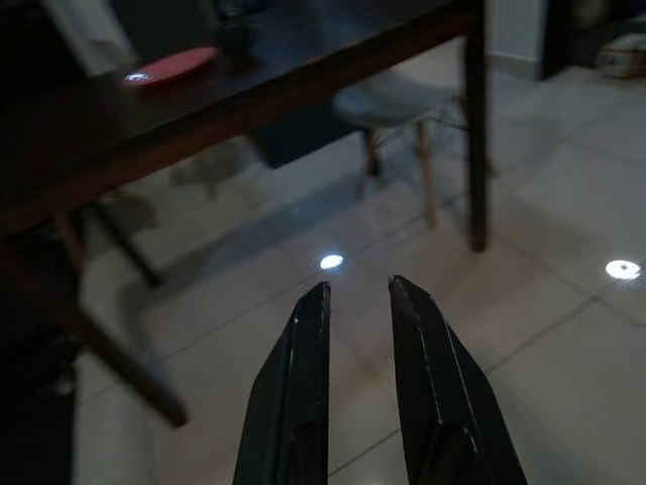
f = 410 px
Find the distance between the spot at (228, 33) and the camera. Reply in plain English.
806 millimeters or so.

Where along the depth axis is the spot at (439, 448), counting from the camera? Reply in plain English.
I'd estimate 67 millimeters.

Please tell me the depth of the spot at (200, 129) as seen from the camera. Reply in plain English.
Approximately 681 millimeters.

What's the depth of the spot at (182, 433) in this frame? Reply in plain English.
988 millimeters, roughly.

How far is it from the spot at (228, 33) over to the spot at (615, 277)? Reply in plain English.
I get 1052 millimeters.

